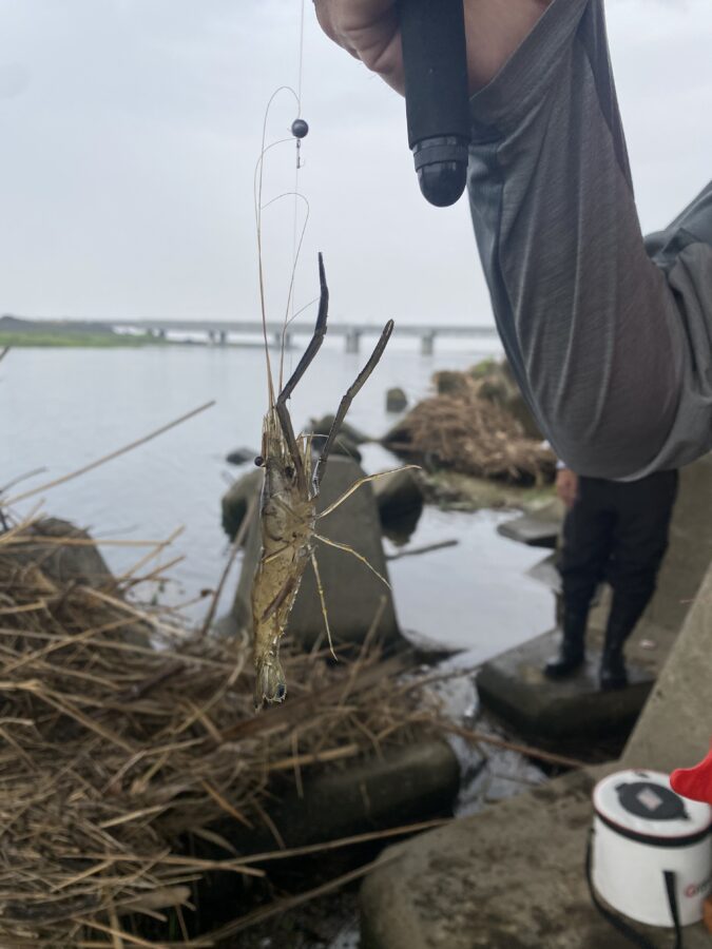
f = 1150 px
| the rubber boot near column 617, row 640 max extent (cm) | 32.2 |
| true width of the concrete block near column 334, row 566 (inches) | 26.2 |
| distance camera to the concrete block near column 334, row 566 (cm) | 408.1 |
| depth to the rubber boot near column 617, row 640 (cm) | 389.5 |
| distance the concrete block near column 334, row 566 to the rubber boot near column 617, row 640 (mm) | 1003 |
